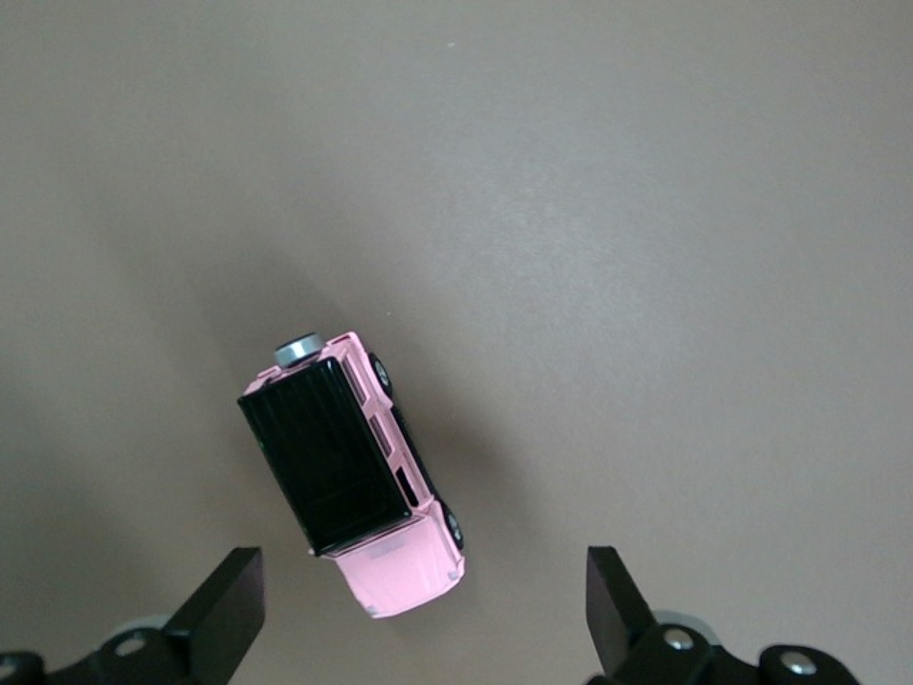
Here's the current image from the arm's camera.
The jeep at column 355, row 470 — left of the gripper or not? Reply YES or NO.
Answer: YES
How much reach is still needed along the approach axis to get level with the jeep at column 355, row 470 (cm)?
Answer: 5.6 cm
